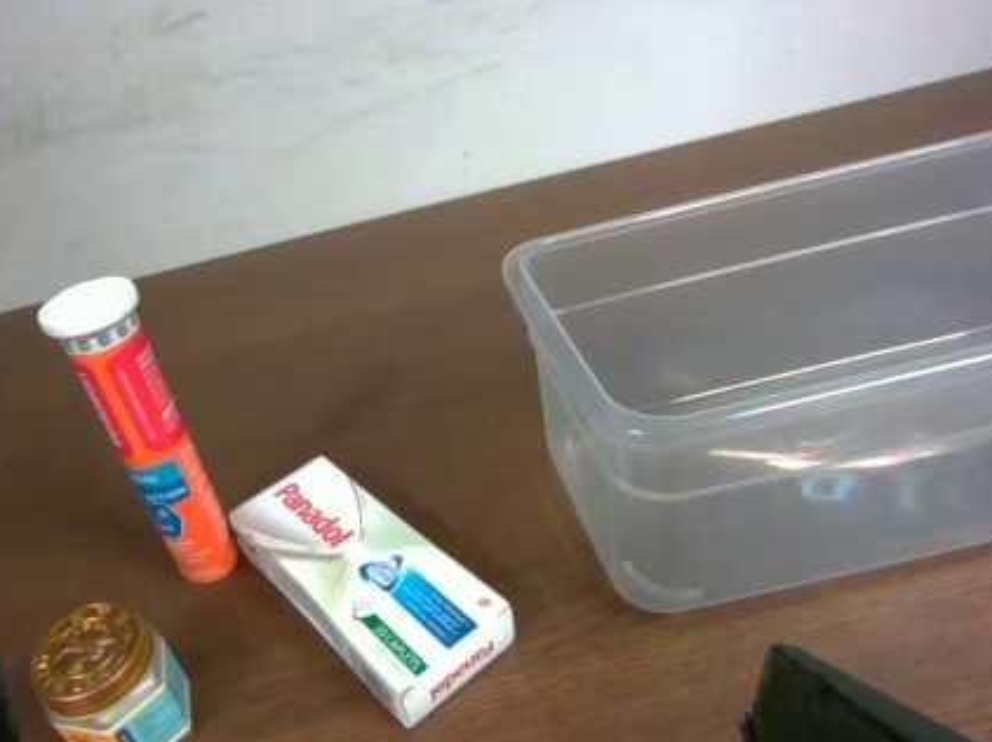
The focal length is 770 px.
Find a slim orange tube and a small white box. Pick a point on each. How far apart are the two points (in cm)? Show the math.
Slim orange tube: at (88, 315), depth ≈ 25.6 cm
Small white box: at (412, 618), depth ≈ 26.7 cm
Offset in the image plane ≈ 15.1 cm
Depth offset = 26.7 - 25.6 = 1.1 cm
Straight-line distance = sqrt(offset in the image plane^2 + depth offset^2) = sqrt(15.1^2 + 1.1^2) = 15.1 cm
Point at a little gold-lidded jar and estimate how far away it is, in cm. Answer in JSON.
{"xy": [109, 677], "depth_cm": 24.3}
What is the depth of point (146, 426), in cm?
28.1
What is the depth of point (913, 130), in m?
0.559
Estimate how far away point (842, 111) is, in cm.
61.1
